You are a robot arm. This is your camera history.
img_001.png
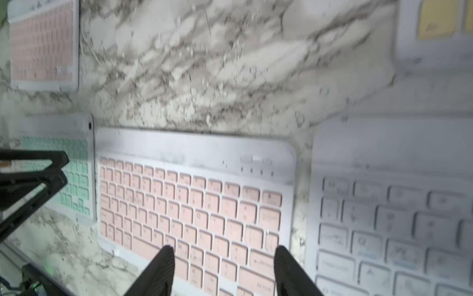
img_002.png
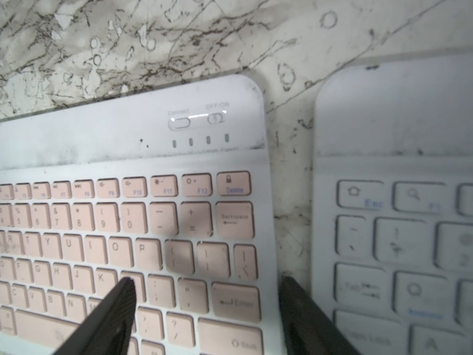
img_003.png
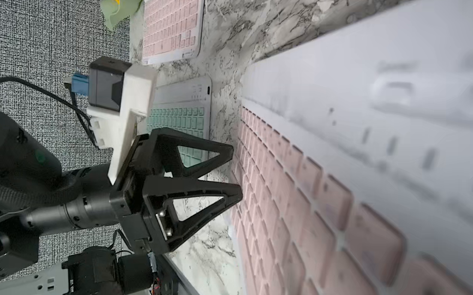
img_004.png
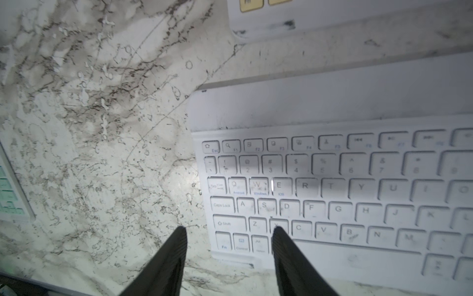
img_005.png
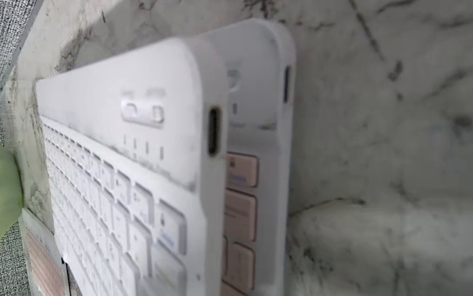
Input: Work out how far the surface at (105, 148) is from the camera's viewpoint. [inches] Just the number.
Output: 4.2
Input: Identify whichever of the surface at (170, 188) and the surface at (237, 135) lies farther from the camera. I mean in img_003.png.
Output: surface at (237, 135)
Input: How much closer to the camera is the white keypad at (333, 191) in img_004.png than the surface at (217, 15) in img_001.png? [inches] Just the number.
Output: 1.8
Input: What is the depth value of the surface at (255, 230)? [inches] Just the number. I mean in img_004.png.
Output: 5.7
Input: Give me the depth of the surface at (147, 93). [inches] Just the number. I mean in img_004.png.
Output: 5.5
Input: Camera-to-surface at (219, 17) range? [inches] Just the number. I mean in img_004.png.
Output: 4.4
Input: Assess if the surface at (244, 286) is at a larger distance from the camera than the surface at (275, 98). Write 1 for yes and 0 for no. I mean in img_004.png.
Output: 1
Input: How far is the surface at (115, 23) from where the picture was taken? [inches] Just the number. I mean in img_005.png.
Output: 6.8
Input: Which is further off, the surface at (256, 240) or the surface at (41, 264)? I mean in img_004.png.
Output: surface at (41, 264)
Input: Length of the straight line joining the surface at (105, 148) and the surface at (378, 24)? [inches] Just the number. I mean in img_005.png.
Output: 3.7
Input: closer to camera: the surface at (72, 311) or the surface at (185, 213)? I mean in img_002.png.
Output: surface at (185, 213)
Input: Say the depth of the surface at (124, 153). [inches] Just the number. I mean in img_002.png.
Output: 4.3
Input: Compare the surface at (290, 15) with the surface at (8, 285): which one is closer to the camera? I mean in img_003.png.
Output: surface at (290, 15)
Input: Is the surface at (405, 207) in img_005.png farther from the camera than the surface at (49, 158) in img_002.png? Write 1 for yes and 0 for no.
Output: 0
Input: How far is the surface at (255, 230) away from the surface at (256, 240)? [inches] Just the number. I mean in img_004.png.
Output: 0.4
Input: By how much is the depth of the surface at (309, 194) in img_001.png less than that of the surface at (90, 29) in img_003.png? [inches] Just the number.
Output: 20.3
